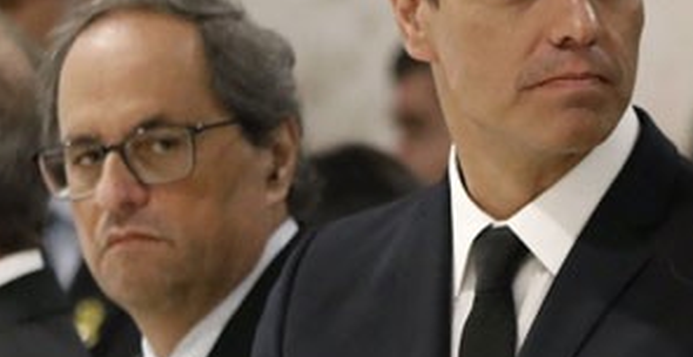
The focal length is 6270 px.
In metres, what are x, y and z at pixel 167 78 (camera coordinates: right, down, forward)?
(-0.26, -0.15, 9.16)

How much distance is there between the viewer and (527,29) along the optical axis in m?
7.79

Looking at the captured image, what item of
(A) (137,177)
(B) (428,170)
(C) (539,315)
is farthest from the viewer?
(B) (428,170)

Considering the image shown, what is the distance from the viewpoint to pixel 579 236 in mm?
7703

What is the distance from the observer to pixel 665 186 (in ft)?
25.6

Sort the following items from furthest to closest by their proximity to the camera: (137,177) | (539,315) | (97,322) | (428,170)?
(428,170), (97,322), (137,177), (539,315)

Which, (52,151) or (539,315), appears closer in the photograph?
(539,315)

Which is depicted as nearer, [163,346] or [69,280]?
[163,346]

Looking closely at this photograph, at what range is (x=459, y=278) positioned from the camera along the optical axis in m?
7.87

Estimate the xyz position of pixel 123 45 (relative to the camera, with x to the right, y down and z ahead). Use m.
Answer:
(-0.33, -0.20, 9.22)

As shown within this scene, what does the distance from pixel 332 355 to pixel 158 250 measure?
1.06m

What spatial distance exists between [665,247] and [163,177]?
1591mm

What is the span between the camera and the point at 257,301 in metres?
9.04

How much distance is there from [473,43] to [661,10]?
7.60 metres

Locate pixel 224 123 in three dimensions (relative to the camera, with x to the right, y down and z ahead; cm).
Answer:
(-18, -8, 918)

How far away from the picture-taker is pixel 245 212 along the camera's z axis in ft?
30.1

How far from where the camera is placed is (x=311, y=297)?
8.15m

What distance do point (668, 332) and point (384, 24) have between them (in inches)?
333

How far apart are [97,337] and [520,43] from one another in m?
3.49

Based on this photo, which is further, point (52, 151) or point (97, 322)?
point (97, 322)

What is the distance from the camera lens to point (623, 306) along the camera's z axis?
7.50 metres

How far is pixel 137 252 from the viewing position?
29.4 ft

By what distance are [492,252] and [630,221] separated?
183 mm
